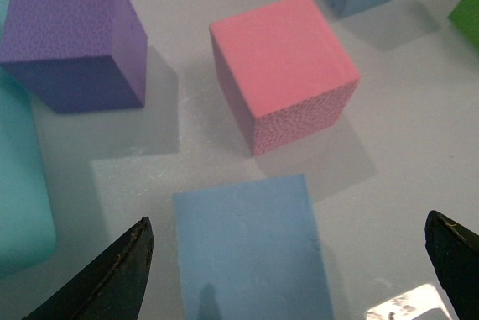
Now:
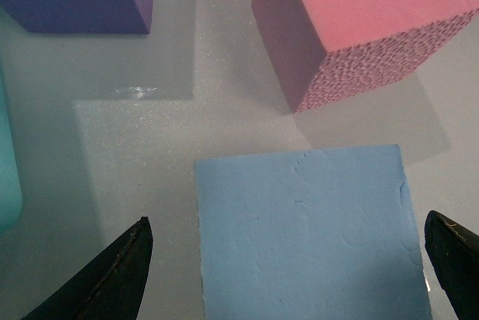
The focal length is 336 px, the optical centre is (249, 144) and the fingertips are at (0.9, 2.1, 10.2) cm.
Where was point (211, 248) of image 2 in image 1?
[184, 248]
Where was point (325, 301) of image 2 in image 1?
[257, 277]
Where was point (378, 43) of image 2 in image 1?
[290, 108]
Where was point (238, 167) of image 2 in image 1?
[200, 196]
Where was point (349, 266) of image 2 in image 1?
[272, 254]
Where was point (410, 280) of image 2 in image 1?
[312, 260]
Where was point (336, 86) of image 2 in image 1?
[277, 135]
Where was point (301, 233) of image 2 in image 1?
[241, 235]
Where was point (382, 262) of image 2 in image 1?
[293, 250]
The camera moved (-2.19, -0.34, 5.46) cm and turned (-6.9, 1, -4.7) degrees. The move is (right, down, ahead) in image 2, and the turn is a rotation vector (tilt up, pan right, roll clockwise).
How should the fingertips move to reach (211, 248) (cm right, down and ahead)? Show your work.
Match in image 1: (184, 248)
Lens distortion: small
Corrected for the turn = (184, 248) rotated by (6.9, -1, 4.7) degrees = (173, 200)
Shift in y = 200 - 248 = -48 px
Pixels from centre = 200 - 144 = 56 px
Depth = (focal length * move down - pixels from centre * move ahead) / shift = (336 * (-0.34) - 56 * 5.46) / (-48) = (-114.24 - 305.76) / (-48) = -420 / (-48) = 8.8 cm
Right of the camera = (x - centre x) * depth / focal length = (211 - 249) * 8.8 / 336 = -1.0 cm
Down from the camera = (y - centre y) * depth / focal length = (248 - 144) * 8.8 / 336 = 2.7 cm
Offset = (right, down, depth) - fingertips = (-1.0, 2.7, 8.8) - (0.9, 2.1, 10.2) = (-1.9, 0.6, -1.4) cm
Between the fingers? yes
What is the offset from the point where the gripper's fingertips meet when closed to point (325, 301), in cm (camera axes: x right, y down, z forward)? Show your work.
Match in image 1: (257, 277)
Lens distortion: small
Corrected for the turn = (257, 277) rotated by (6.9, -1, 4.7) degrees = (242, 232)
Shift in x = 242 - 325 = -83 px
Pixels from centre = 242 - 249 = -7 px
Depth = (focal length * move right - pixels from centre * move ahead) / shift = (336 * (-2.19) - (-7) * 5.46) / (-83) = (-735.84 - (-38.22)) / (-83) = -697.62 / (-83) = 8.4 cm
Right of the camera = (x - centre x) * depth / focal length = (325 - 249) * 8.4 / 336 = 1.9 cm
Down from the camera = (y - centre y) * depth / focal length = (301 - 144) * 8.4 / 336 = 3.9 cm
Offset = (right, down, depth) - fingertips = (1.9, 3.9, 8.4) - (0.9, 2.1, 10.2) = (1.0, 1.8, -1.8) cm
Between the fingers? yes
